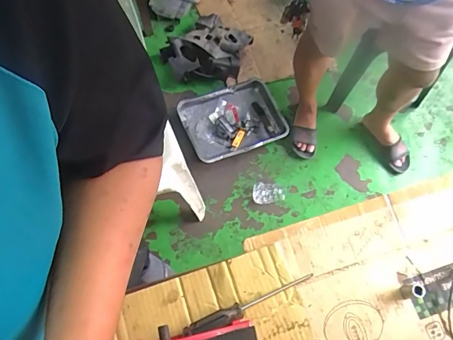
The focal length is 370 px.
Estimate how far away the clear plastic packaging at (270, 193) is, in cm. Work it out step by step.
Opposite edges: (251, 194), (285, 194)
Actual span ~ 12.9 cm
Span in the image = 285 - 251 = 34 px
Depth = focal length * actual span / span in the image = 370 * 12.9 / 34 = 140.4 cm
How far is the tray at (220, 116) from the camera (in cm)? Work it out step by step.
Opposite edges: (186, 134), (277, 106)
Actual span ~ 39.6 cm
Span in the image = sqrt((277 - 186)**2 + (134 - 106)**2) = 95 px
Depth = focal length * actual span / span in the image = 370 * 39.6 / 95 = 154.2 cm
